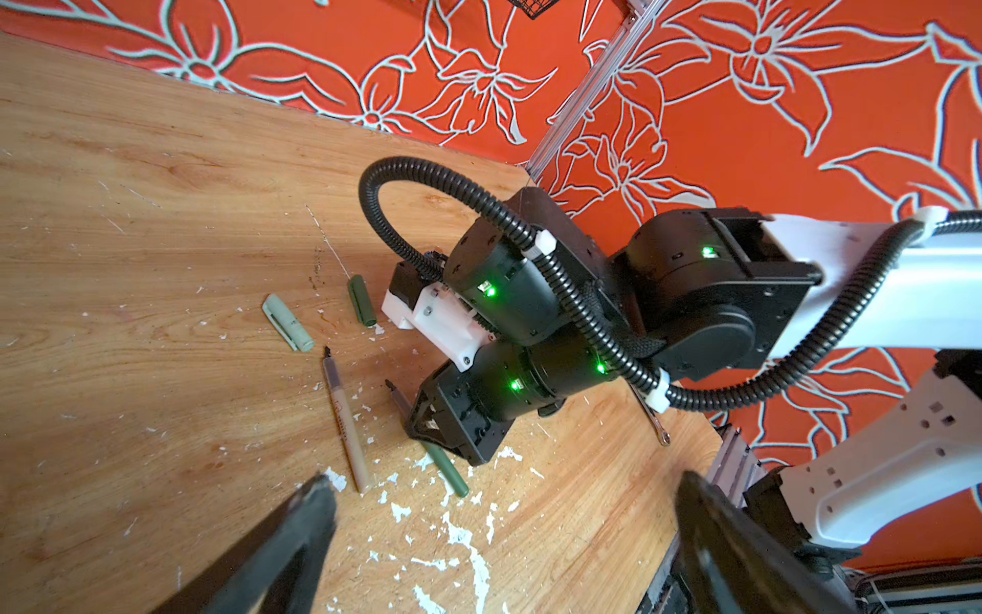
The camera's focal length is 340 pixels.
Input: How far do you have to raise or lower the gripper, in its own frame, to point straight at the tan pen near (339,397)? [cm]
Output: For the arm to point straight at the tan pen near (339,397), its up/down shift in the gripper's own frame is 11.8 centimetres down.
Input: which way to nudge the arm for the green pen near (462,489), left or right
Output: The side of the gripper that the green pen near (462,489) is on is the left.
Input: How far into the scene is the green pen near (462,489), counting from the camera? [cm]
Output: The camera sees the green pen near (462,489) at a depth of 31.3 centimetres.
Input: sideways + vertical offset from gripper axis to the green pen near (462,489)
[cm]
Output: In the gripper frame, pointing the fingers straight at the green pen near (462,489) calls for a shift of 3.1 centimetres to the left and 20.0 centimetres down.
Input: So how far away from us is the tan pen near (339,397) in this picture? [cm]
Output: By my estimate, the tan pen near (339,397) is 29.5 centimetres from the camera.
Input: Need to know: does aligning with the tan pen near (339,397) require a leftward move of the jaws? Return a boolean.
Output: True
